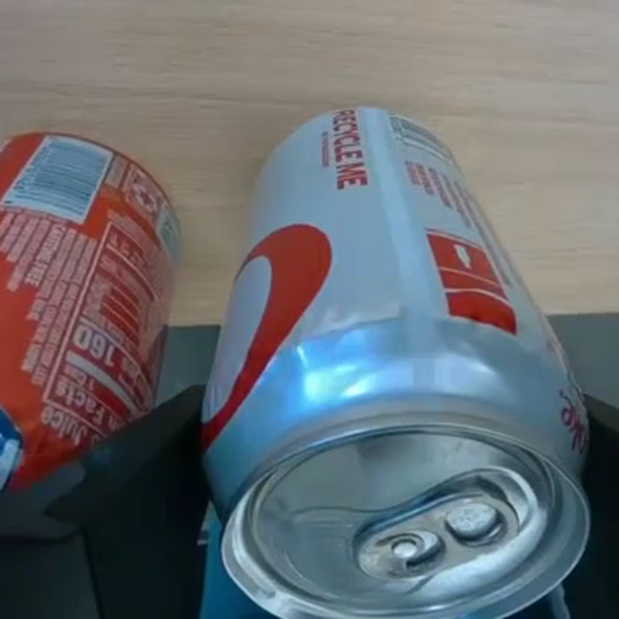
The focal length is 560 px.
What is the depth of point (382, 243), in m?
0.096
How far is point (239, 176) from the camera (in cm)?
17.8
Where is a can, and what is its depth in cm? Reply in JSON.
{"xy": [396, 437], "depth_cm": 7.9}
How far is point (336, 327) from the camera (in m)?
0.081
